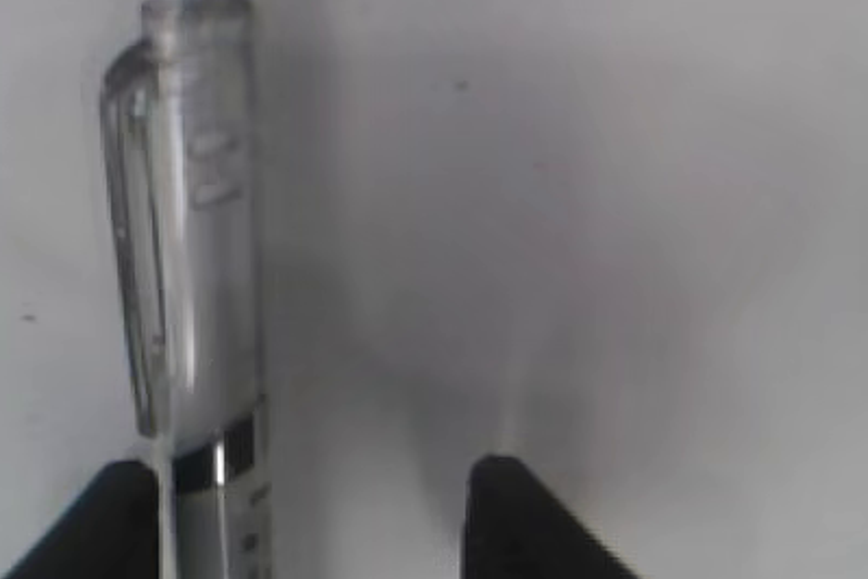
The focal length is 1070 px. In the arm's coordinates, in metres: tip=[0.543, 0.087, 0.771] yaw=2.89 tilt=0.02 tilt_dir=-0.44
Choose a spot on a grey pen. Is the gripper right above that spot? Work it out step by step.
Grey pen: at (181, 92)
Where the gripper would land: (311, 507)
Offset right in the picture ~ -0.013 m
Offset up in the picture ~ 0.050 m
Picture right, in the arm's axes = (cos(yaw), sin(yaw)) = (cos(2.89), sin(2.89)) = (-0.969, 0.249)
Picture up, in the arm's axes = (-sin(yaw), cos(yaw)) = (-0.249, -0.969)
Move = offset right * picture right + offset up * picture up = -0.013 * (-0.969, 0.249) + 0.050 * (-0.249, -0.969) = (0.000, -0.052) m
New position = tip + move = (0.543, 0.087) + (0.000, -0.052) = (0.543, 0.035) m
Length of the move = sqrt(0.000**2 + (-0.052)**2) = 0.052 m
Lined up (within 0.02 m)? 0.052 >= 0.02, so no
